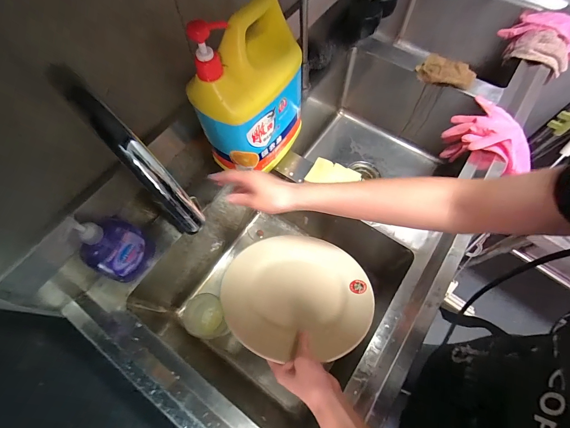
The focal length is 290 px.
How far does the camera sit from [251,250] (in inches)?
22.16

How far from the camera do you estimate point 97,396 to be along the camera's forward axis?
41.3 cm

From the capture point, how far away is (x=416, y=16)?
113.5cm

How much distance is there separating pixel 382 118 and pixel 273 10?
2.018ft

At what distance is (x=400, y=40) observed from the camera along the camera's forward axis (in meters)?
1.250

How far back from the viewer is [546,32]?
82.7 cm

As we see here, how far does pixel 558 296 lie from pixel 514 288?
0.133m

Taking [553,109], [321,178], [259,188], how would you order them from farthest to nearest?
[553,109]
[321,178]
[259,188]

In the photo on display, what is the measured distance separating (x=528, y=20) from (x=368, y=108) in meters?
0.553

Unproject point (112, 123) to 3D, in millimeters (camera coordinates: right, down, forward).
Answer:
(-142, -74, 236)

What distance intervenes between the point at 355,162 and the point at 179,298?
685mm

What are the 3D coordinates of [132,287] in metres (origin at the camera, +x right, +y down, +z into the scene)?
(-0.303, 0.147, 0.571)

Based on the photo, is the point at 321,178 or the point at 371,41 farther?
the point at 371,41

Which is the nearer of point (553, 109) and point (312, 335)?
point (312, 335)

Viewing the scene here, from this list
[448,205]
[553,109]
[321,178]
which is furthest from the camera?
[553,109]

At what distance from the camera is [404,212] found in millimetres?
382

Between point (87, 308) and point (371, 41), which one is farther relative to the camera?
point (371, 41)

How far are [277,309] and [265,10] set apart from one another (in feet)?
1.559

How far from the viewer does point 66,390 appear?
15.43 inches

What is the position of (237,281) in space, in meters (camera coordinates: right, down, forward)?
(-0.084, 0.121, 0.511)

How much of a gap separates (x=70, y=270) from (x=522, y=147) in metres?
0.990

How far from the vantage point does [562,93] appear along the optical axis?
3.640 ft

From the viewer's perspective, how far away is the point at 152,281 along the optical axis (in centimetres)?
70.9
